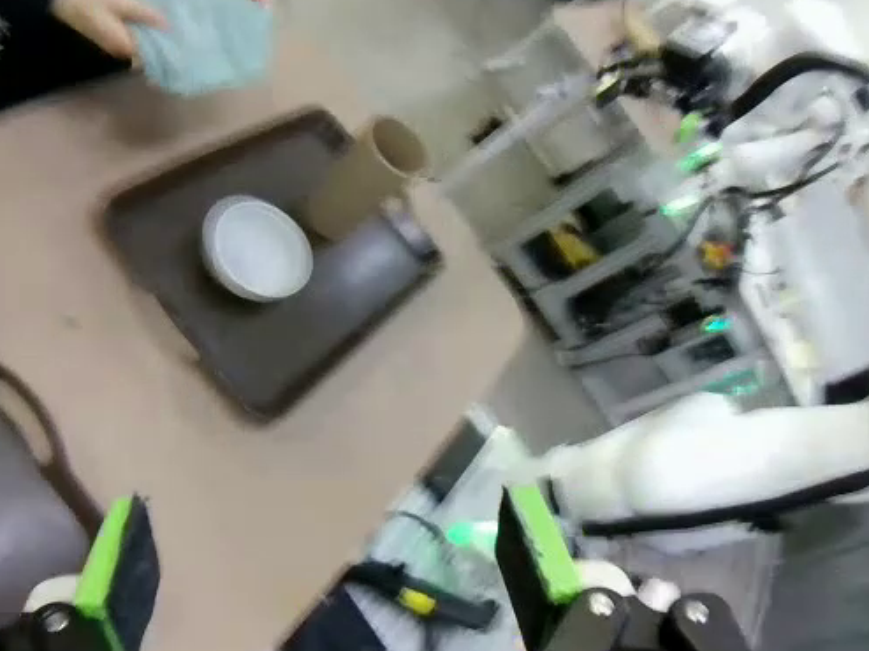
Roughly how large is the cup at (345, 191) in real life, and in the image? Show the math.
Actual span ≈ 17.0 cm
Edges: (308, 224), (415, 132)
Span in pixels = √((415 − 308)² + (224 − 132)²) = 141 px
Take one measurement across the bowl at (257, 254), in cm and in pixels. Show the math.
Actual span ≈ 12.7 cm
Edges: (213, 207), (297, 291)
Span in pixels = √((297 − 213)² + (291 − 207)²) = 119 px
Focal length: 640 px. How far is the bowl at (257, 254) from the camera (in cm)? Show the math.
Distance = focal length × actual span ÷ span in pixels = 640 × 12.7 ÷ 119 = 68.3 cm
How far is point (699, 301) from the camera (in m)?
2.001
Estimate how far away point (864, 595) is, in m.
2.320
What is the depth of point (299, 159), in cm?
81.8
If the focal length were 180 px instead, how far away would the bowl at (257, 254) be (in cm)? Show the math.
Distance = focal length × actual span ÷ span in pixels = 180 × 12.7 ÷ 119 = 19.2 cm
